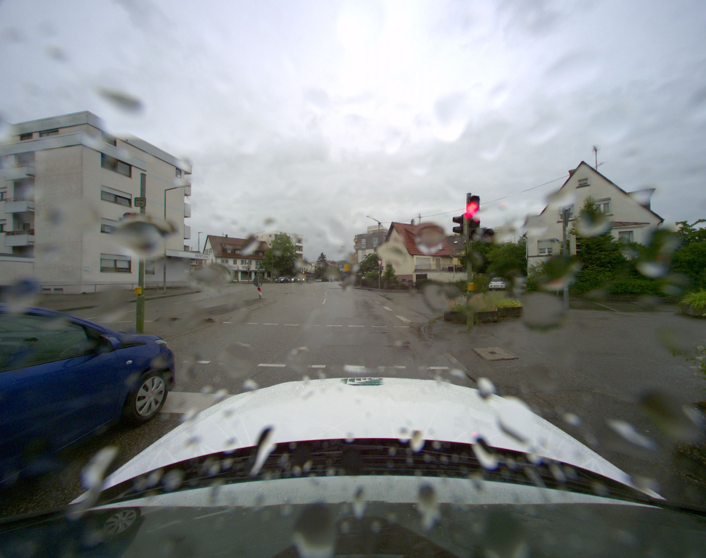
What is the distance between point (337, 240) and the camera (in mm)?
63198

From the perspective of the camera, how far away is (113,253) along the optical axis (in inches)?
918

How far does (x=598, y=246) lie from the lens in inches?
764

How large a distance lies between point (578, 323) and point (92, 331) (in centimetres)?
973

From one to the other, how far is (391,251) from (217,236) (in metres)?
58.8

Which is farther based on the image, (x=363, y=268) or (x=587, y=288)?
(x=363, y=268)

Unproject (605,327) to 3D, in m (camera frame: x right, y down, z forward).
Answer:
(6.11, 1.22, 6.52)

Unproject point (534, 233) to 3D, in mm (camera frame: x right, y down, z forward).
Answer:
(16383, -3990, 24508)

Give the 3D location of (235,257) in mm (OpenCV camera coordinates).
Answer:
(-34005, -5502, 73508)

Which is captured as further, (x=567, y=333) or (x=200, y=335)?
(x=200, y=335)

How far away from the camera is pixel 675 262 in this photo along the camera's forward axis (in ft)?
56.2

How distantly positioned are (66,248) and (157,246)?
26.2 feet

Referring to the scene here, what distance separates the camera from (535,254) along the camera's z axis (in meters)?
24.5

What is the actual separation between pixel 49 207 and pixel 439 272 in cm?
3703

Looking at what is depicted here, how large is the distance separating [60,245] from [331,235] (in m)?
45.6

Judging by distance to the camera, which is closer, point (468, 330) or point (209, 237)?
point (468, 330)

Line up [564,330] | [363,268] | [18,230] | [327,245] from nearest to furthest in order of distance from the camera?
[564,330]
[18,230]
[363,268]
[327,245]

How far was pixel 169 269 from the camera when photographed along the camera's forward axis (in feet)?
100

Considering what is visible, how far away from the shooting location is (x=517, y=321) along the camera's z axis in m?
7.71

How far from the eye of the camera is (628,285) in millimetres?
18171

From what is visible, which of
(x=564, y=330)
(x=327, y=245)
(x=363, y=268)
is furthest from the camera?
(x=327, y=245)

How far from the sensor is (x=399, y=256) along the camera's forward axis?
3626cm

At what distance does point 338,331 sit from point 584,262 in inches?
856
